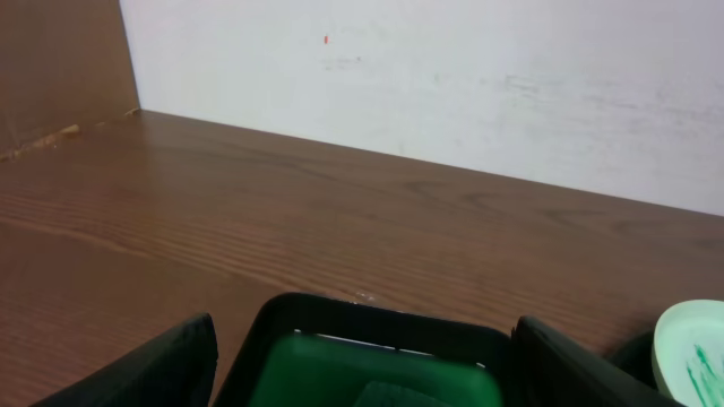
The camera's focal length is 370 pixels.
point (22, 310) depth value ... 11 in
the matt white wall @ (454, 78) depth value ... 21 in
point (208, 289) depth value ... 13 in
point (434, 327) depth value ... 11 in
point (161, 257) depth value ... 14 in
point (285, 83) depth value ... 24 in
